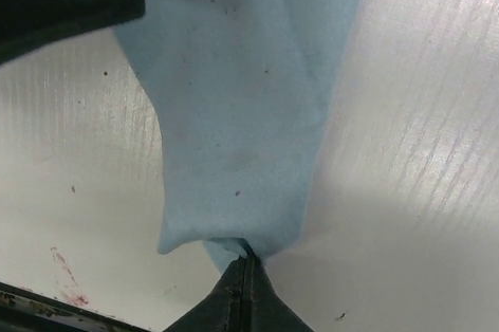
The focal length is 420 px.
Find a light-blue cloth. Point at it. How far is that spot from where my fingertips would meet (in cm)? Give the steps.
Where the fingertips would meet: pixel (247, 271), depth: about 14.9 cm
Light-blue cloth: pixel (234, 51), depth: about 12.2 cm
Forward = object depth - fingertip depth = 12.2 - 14.9 = -2.7 cm
Right of the fingertips: about -0.3 cm
Down from the fingertips: about -6.8 cm
Distance = sqrt(forward^2 + right^2 + down^2) = sqrt((-2.7)^2 + (-0.3)^2 + (-6.8)^2) = 7.3 cm
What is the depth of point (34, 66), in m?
0.13
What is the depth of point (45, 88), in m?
0.14
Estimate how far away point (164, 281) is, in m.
0.16
